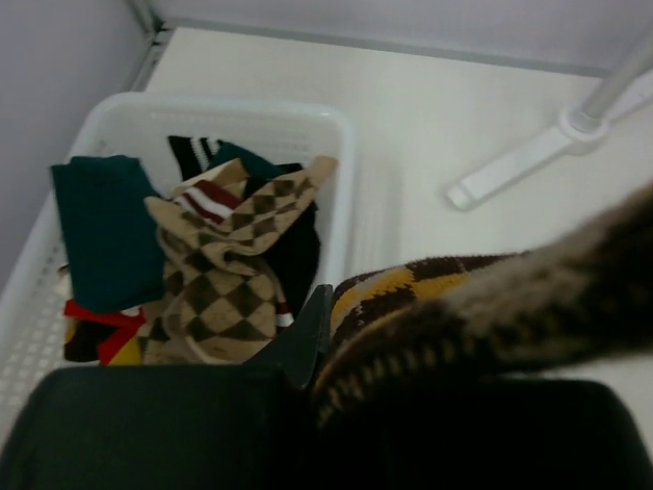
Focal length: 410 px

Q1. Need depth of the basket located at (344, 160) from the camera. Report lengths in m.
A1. 0.366

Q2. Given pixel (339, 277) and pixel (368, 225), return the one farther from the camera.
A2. pixel (368, 225)

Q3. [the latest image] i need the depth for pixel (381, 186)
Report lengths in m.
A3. 0.472

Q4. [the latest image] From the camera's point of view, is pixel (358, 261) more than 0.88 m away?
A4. No.

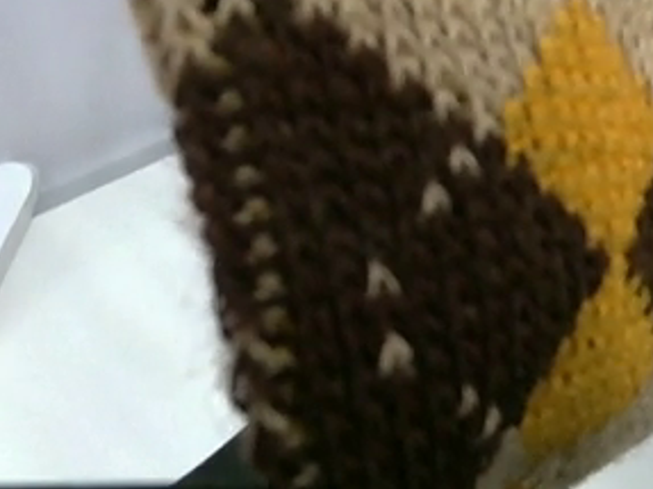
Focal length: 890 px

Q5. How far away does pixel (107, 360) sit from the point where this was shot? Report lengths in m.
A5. 0.557

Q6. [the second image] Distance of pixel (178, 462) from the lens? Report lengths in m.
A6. 0.507

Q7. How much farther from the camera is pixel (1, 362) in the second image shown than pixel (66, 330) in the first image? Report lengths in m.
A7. 0.185

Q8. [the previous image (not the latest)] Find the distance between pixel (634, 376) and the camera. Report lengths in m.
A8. 0.372

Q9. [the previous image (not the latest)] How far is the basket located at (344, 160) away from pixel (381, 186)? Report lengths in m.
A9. 0.116

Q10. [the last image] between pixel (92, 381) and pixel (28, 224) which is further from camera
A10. pixel (28, 224)

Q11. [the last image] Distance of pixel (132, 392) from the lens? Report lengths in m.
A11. 0.540

